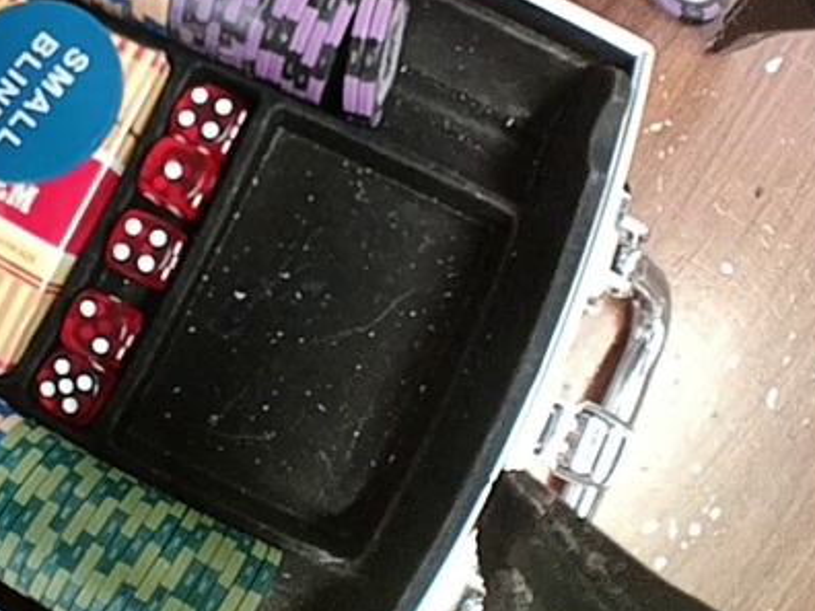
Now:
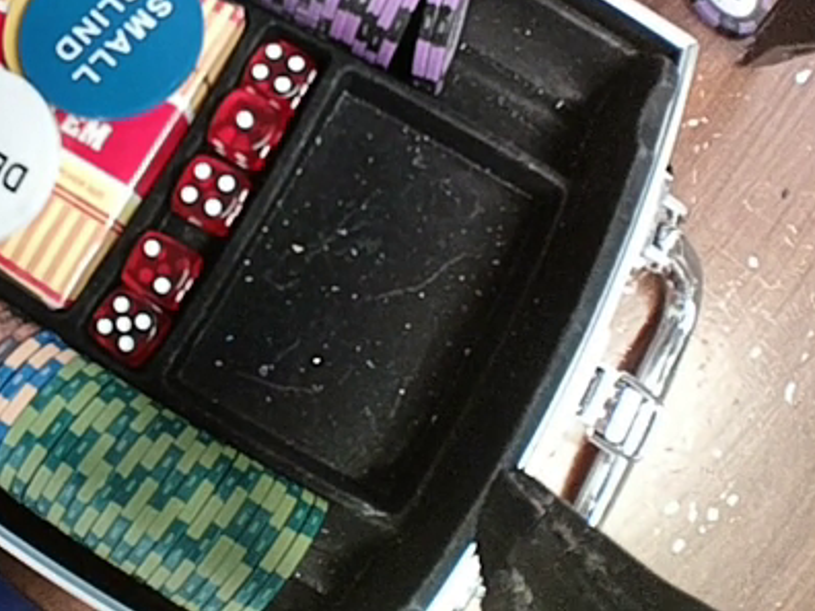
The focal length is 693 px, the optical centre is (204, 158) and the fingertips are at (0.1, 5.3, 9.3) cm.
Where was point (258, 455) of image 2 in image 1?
[209, 509]
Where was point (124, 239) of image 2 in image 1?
[62, 299]
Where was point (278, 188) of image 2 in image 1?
[215, 235]
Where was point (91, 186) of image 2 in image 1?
[22, 250]
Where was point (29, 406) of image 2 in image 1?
out of view
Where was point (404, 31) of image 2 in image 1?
[331, 68]
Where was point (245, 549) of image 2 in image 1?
[194, 609]
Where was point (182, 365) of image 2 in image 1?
[130, 420]
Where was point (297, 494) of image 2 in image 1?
[247, 549]
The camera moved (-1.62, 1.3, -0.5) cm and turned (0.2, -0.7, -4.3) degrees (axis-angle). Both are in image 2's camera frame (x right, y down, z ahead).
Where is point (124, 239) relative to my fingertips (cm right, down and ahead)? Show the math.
Match in image 1: (62, 299)
Lens distortion: small
Without the rotation = (62, 299) rotated by (-0.2, 0.7, 4.3) degrees = (60, 290)
Disparity in x = 60 - 124 = -64 px
Pixels from centre = 60 - 204 = -144 px
Depth = (focal length * move right - pixels from centre * move ahead) / disparity = (693 * (-1.62) - (-144) * (-0.5)) / (-64) = (-1122.66 - 72) / (-64) = -1194.66 / (-64) = 18.7 cm
Right of the camera = (x - centre x) * depth / focal length = (124 - 204) * 18.7 / 693 = -2.2 cm
Down from the camera = (y - centre y) * depth / focal length = (239 - 158) * 18.7 / 693 = 2.2 cm
From the fingertips = (right, down, depth) - fingertips = (-2.2, 2.2, 18.7) - (0.1, 5.3, 9.3) = (-2.3, -3.1, 9.4) cm
If I closed now, would that point be between the fingertips? no
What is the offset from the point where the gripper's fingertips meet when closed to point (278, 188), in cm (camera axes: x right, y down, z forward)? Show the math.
Match in image 1: (215, 235)
Lens distortion: small
Without the rotation = (215, 235) rotated by (-0.2, 0.7, 4.3) degrees = (218, 238)
Disparity in x = 218 - 278 = -60 px
Pixels from centre = 218 - 204 = 14 px
Depth = (focal length * move right - pixels from centre * move ahead) / disparity = (693 * (-1.62) - 14 * (-0.5)) / (-60) = (-1122.66 - (-7)) / (-60) = -1115.66 / (-60) = 18.6 cm
Right of the camera = (x - centre x) * depth / focal length = (278 - 204) * 18.6 / 693 = 2.0 cm
Down from the camera = (y - centre y) * depth / focal length = (188 - 158) * 18.6 / 693 = 0.8 cm
From the fingertips = (right, down, depth) - fingertips = (2.0, 0.8, 18.6) - (0.1, 5.3, 9.3) = (1.9, -4.5, 9.3) cm
If I closed now, would that point be between the fingertips? no
